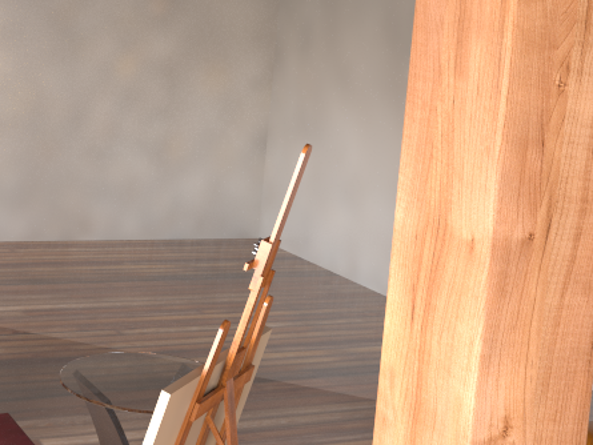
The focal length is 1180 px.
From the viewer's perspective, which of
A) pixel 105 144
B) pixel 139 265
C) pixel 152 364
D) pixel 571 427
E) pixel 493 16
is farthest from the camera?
pixel 105 144

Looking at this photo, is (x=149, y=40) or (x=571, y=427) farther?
(x=149, y=40)

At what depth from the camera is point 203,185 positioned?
12199 mm

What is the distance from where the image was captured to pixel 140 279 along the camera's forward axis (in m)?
10.4

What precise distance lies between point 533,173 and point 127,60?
9.60m

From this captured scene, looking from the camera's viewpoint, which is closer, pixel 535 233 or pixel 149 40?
pixel 535 233

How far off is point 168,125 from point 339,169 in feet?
5.98

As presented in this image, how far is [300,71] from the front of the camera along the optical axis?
11.9m

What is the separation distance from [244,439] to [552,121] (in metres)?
5.02

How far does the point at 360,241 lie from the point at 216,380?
7.97 metres

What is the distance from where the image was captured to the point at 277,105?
1228 centimetres

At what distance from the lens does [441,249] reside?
7.59 ft

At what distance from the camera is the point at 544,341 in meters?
2.31

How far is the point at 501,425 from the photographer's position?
7.53 feet

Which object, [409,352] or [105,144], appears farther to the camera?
[105,144]

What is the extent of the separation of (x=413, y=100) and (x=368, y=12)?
28.4 ft

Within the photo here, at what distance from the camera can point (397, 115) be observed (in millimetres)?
10522

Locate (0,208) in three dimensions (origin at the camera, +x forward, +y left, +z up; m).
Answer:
(11.12, 2.81, 0.12)

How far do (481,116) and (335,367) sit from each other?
6.43 meters

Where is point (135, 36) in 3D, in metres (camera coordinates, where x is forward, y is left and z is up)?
(11.45, 1.58, 1.82)

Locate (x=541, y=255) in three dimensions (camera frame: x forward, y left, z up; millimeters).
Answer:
(2266, -450, -55)

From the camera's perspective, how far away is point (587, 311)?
7.72 ft

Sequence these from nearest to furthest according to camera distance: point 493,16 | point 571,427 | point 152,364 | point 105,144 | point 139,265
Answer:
point 493,16 < point 571,427 < point 152,364 < point 139,265 < point 105,144
